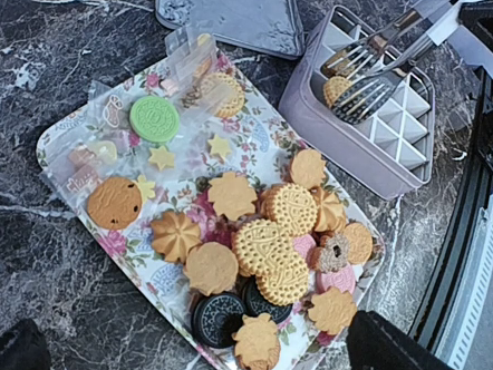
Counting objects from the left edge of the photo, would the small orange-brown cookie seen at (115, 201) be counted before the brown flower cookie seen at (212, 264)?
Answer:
Yes
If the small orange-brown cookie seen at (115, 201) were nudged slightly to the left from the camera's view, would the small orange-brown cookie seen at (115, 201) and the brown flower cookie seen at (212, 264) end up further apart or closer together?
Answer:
Further apart
